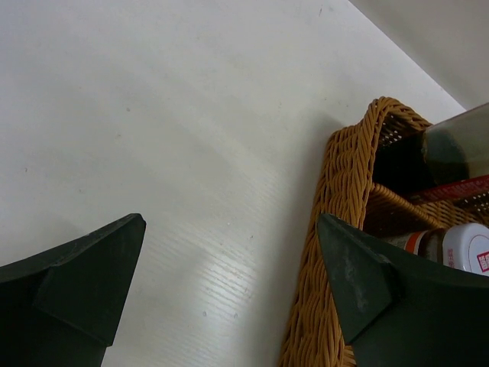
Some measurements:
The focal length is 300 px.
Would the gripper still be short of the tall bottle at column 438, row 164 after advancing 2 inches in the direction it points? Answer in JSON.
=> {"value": true}
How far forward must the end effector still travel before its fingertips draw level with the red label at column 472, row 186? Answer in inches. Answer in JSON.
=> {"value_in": 2.2}
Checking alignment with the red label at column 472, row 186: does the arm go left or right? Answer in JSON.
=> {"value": "right"}
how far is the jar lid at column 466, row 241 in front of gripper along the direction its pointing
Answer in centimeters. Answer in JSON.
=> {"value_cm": 1.4}
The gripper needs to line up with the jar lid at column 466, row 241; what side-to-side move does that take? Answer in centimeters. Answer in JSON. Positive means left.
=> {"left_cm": -15.4}
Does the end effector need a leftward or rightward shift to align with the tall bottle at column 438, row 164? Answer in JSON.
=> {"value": "right"}
